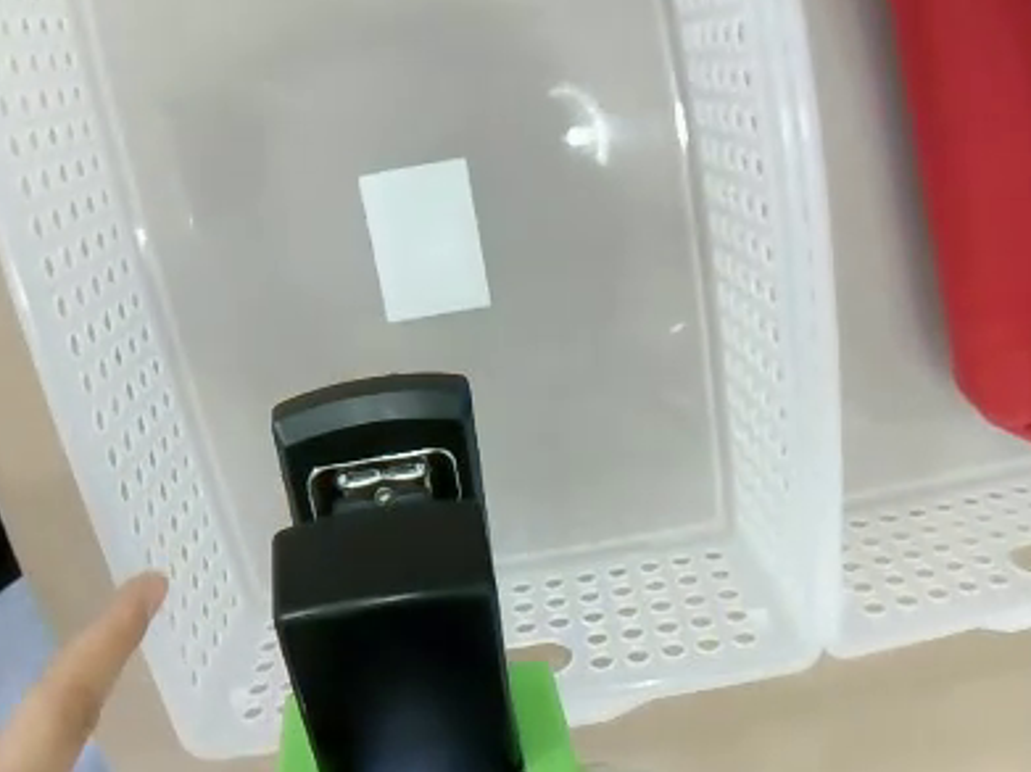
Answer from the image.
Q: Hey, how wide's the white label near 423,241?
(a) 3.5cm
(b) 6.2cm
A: (a)
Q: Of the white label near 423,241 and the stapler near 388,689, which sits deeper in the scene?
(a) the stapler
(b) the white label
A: (b)
